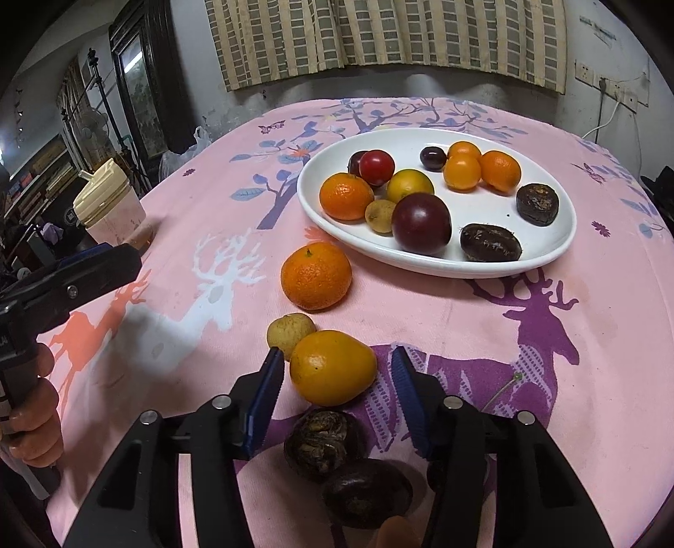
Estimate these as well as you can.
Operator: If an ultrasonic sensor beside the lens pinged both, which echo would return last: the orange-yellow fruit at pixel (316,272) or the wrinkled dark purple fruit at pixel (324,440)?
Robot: The orange-yellow fruit
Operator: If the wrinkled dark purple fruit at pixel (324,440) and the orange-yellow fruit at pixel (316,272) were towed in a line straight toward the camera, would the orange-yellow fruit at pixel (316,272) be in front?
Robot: No
